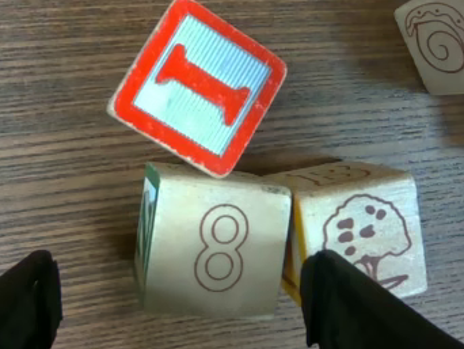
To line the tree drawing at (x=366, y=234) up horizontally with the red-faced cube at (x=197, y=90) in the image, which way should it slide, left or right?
Left
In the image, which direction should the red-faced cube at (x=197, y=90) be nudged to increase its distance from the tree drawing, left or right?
Left
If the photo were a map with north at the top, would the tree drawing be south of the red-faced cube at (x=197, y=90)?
Yes
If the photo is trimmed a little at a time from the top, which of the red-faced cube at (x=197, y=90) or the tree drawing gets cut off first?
The red-faced cube
